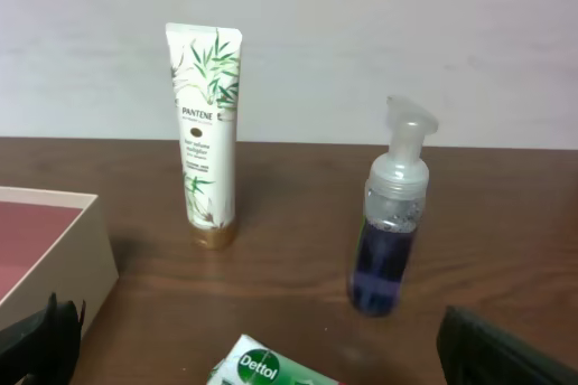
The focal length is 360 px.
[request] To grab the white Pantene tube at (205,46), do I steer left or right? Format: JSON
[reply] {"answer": "left"}
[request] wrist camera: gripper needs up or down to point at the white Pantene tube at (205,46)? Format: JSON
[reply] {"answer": "up"}
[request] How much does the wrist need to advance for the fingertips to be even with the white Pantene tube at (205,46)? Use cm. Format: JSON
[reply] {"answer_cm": 24.1}
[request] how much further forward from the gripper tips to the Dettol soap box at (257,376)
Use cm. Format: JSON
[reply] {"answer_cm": 8.9}
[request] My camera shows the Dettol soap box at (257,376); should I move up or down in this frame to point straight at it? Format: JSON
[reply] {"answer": "down"}
